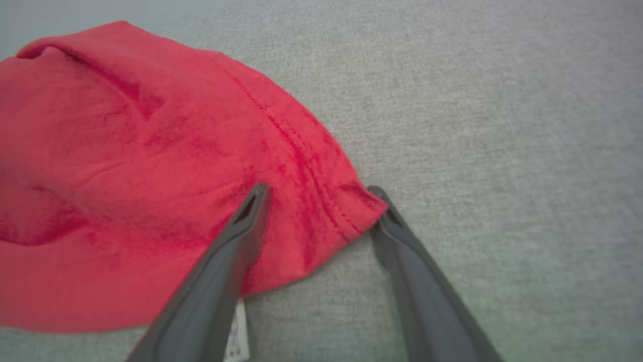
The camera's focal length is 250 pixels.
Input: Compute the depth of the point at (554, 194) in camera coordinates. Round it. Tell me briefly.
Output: That's 0.08 m.
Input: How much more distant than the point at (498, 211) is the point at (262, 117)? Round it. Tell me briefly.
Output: The point at (262, 117) is 0.03 m farther back.
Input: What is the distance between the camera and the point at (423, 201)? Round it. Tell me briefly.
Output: About 0.09 m from the camera.
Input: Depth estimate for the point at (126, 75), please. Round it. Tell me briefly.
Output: Approximately 0.11 m.
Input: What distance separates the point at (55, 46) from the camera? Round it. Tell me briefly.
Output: Estimated at 0.11 m.
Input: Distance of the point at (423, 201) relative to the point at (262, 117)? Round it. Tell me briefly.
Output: Roughly 0.08 m.
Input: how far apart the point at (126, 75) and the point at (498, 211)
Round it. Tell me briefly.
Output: Roughly 0.17 m.
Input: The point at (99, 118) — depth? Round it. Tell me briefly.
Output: 0.11 m or so.
